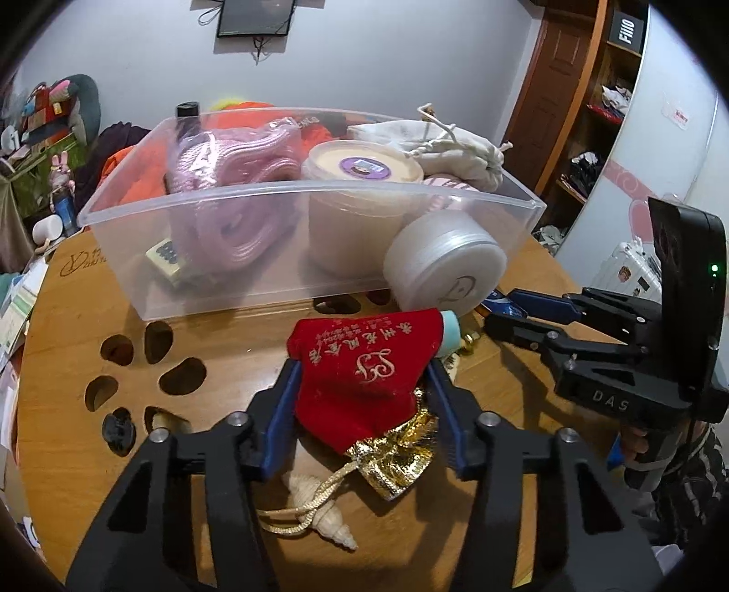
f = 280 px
Quick one: point (587, 336) or point (211, 222), which is farther out from the camera? -> point (587, 336)
Let me check the distance from point (163, 198) to point (587, 336). In cm, please. Digits only. -> 31.8
Find the distance between point (211, 222) and point (223, 312). In cm, please. Digits only. -> 6.3
camera to point (163, 198) distance pls
In cm, please. Digits only. -> 8.1
